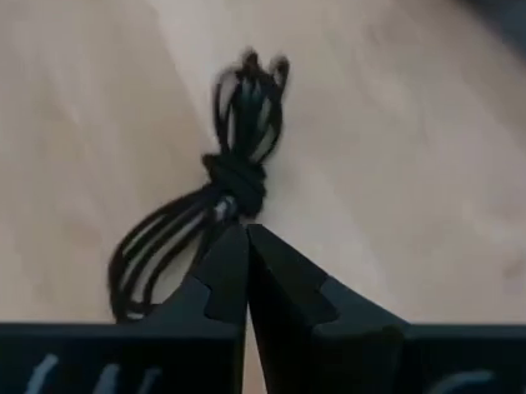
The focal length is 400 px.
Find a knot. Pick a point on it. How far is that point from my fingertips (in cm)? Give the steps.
Where the fingertips would meet: at (244, 240), depth ≈ 10.9 cm
Knot: at (236, 175), depth ≈ 18.9 cm
Ahead = object depth − fingertip depth = 18.9 − 10.9 = 8.0 cm
Right of the fingertips ≈ 0.4 cm
Down from the fingertips ≈ -1.7 cm
Straight-line distance = √(ahead² + right² + down²) = √(8.0² + 0.4² + (-1.7)²) = 8.2 cm
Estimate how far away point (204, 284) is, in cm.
7.0
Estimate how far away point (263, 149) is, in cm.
20.0
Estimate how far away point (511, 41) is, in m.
0.217
